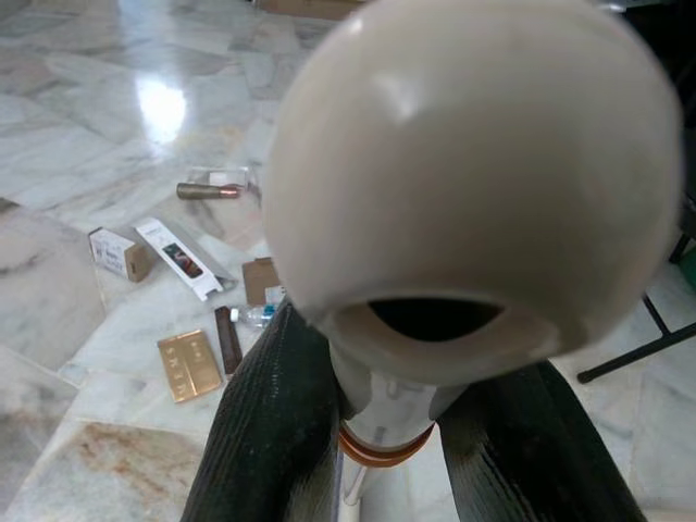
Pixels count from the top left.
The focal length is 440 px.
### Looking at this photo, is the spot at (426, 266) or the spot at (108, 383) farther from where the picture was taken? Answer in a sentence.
The farther one is the spot at (108, 383).

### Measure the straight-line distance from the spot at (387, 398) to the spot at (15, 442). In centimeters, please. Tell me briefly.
Best guess: 89.2 cm.

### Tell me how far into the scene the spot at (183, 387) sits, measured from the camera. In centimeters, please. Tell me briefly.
Roughly 78.5 cm.

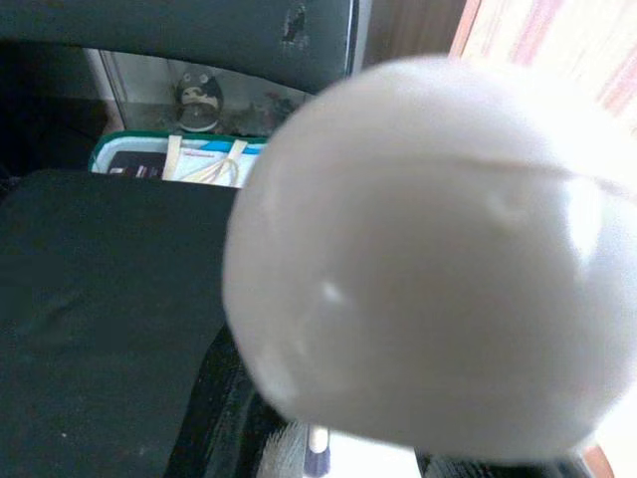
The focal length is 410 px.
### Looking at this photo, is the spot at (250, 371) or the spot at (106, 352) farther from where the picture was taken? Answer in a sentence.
The farther one is the spot at (106, 352).

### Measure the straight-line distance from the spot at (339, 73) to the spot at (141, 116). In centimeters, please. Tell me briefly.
Best guess: 69.1 cm.

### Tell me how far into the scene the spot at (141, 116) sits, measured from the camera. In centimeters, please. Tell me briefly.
Roughly 88.3 cm.

